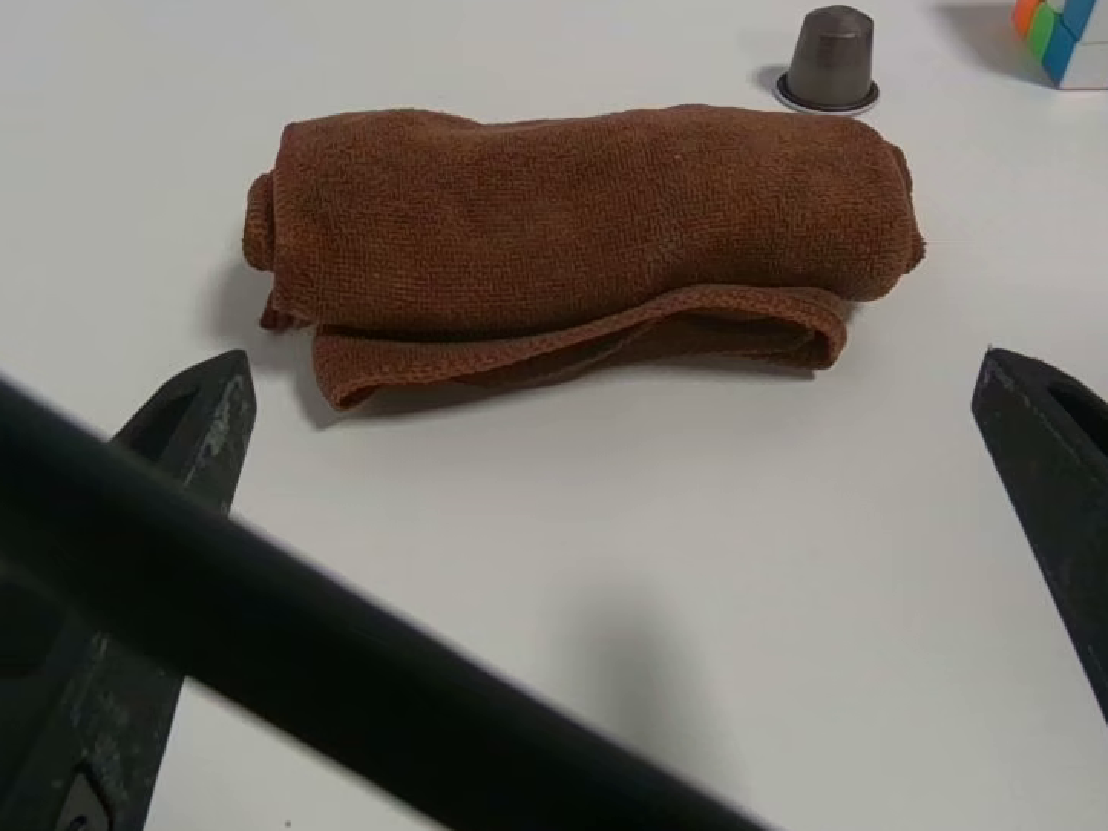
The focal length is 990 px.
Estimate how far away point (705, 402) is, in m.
0.245
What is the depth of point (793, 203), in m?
0.236
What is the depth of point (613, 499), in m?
0.224
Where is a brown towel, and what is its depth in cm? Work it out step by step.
Position in the image: (583, 246)
Endpoints: (572, 118), (594, 368)
Span in the image = sqrt((594 - 572)^2 + (368 - 118)^2) = 251 px
Actual span ≈ 6.3 cm
Depth = focal length * actual span / span in the image = 990 * 6.3 / 251 = 24.8 cm
